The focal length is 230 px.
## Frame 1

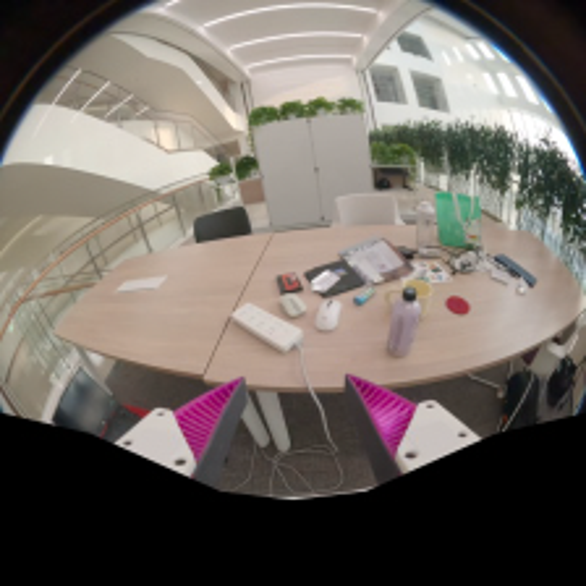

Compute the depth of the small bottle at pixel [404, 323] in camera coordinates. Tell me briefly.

The camera is 1.4 feet from the small bottle at pixel [404, 323].

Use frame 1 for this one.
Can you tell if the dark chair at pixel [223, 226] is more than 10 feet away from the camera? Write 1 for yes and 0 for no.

0

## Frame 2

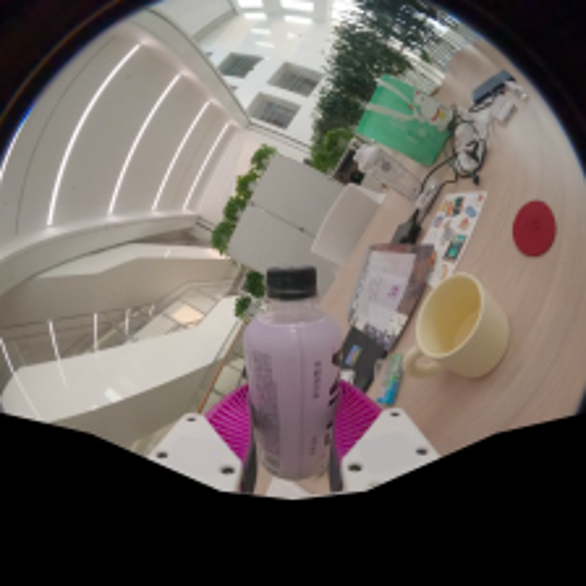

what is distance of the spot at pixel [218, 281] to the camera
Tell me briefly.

About 23.0 feet from the camera.

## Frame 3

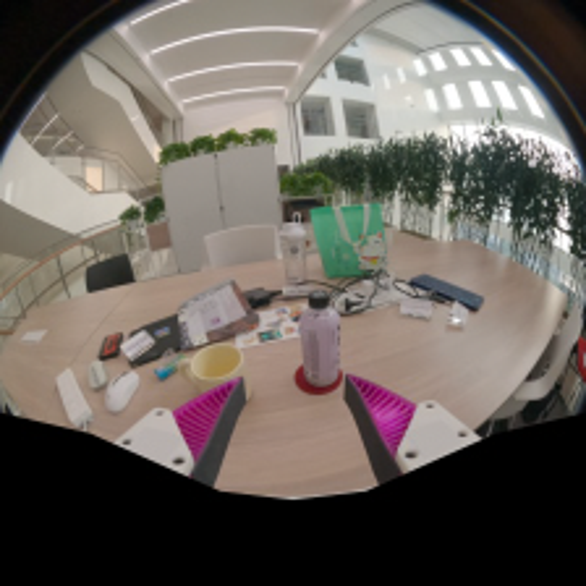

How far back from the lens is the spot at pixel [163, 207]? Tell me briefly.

Estimated at 8.6 feet.

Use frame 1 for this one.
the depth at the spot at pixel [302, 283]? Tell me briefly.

About 2.7 feet.

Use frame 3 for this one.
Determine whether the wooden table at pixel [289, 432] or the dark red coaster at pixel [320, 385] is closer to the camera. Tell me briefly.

Should be the wooden table.

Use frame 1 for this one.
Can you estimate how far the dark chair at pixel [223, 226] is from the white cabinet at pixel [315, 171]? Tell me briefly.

It comes to 6.0 feet.

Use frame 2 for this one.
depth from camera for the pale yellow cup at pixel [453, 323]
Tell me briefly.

It's 0.7 feet away.

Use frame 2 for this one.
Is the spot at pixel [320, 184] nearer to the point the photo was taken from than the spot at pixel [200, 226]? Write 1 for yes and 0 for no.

1

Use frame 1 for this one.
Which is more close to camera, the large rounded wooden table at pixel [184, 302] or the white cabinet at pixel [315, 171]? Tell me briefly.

Should be the large rounded wooden table.

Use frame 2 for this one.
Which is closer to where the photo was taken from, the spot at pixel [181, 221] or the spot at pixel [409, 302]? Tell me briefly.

The spot at pixel [409, 302] is the nearer one.

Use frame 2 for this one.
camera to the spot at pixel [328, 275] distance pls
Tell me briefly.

Its depth is about 9.9 feet.

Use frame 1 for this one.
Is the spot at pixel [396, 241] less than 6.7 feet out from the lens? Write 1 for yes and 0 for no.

1

